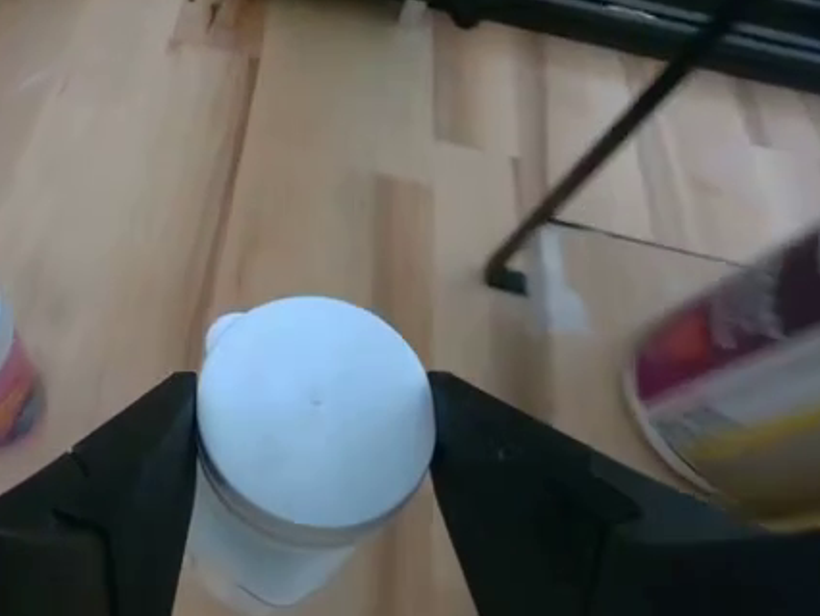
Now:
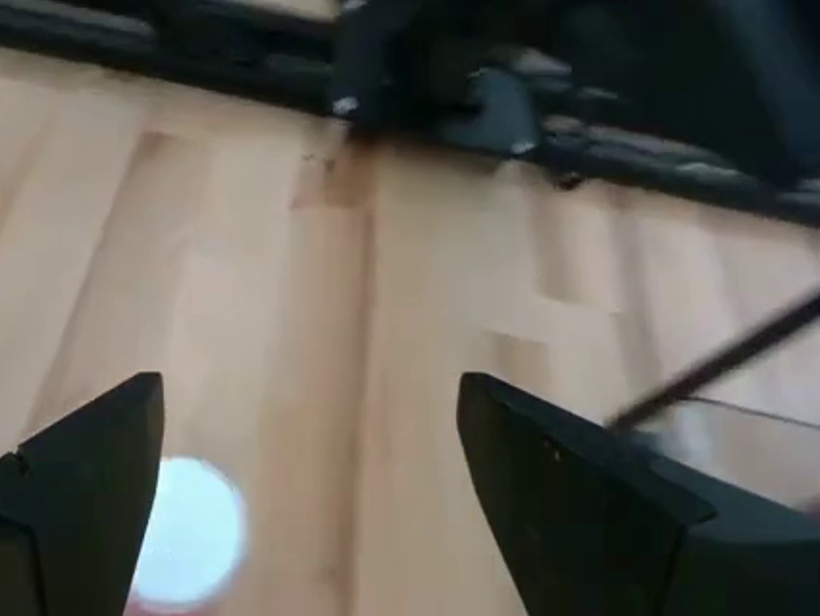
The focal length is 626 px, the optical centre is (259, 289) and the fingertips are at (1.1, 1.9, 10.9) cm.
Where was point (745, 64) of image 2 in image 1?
out of view
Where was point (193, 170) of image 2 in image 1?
[61, 11]
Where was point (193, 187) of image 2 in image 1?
[59, 28]
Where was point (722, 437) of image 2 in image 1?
[577, 258]
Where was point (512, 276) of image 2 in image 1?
[405, 120]
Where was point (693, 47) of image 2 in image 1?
out of view
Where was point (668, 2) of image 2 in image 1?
out of view
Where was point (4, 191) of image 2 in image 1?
out of view
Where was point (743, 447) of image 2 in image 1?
[597, 269]
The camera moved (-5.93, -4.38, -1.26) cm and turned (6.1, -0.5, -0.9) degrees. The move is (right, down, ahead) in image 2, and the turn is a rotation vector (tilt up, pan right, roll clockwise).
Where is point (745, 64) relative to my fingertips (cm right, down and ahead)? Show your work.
Match in image 1: out of view, so can't triangulate
Depth ≈ 12.2 cm
Right of the camera = (x − centre x) × depth ÷ focal length = (745 − 259) × 12.2 ÷ 626 = 9.5 cm
Down from the camera = (y − centre y) × depth ÷ focal length = (64 − 289) × 12.2 ÷ 626 = -4.4 cm
From the fingertips = (right, down, depth) − fingertips = (9.5, -4.4, 12.2) − (1.1, 1.9, 10.9) = (8.4, -6.3, 1.3) cm
Is that point where the fingertips would close? no
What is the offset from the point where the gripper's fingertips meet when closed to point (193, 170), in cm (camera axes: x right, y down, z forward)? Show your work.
Match in image 1: (61, 11)
Lens distortion: small
With the camera's turn undone = (61, 11) rotated by (-6.1, 0.5, 0.9) degrees = (78, 85)
Parallax in x = 78 − 193 = -115 px
Pixels from centre = 78 − 259 = -181 px
Depth = (focal length × move right − pixels from centre × move ahead) ÷ parallax = (626 × (-5.93) − (-181) × (-1.26)) ÷ (-115) = (-3712.18 − 228.06) ÷ (-115) = -3940.24 ÷ (-115) = 34.3 cm
Right of the camera = (x − centre x) × depth ÷ focal length = (193 − 259) × 34.3 ÷ 626 = -3.6 cm
Down from the camera = (y − centre y) × depth ÷ focal length = (170 − 289) × 34.3 ÷ 626 = -6.5 cm
From the fingertips = (right, down, depth) − fingertips = (-3.6, -6.5, 34.3) − (1.1, 1.9, 10.9) = (-4.7, -8.4, 23.4) cm
Is that point where the fingertips would close? no
